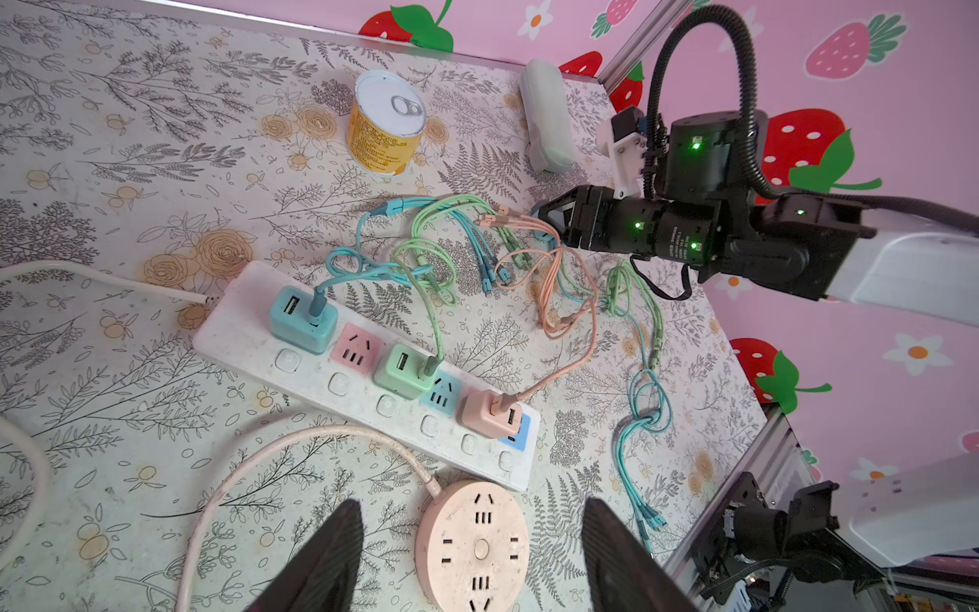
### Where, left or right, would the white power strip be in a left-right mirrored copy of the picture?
Right

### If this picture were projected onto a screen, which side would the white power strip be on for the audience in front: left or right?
Left

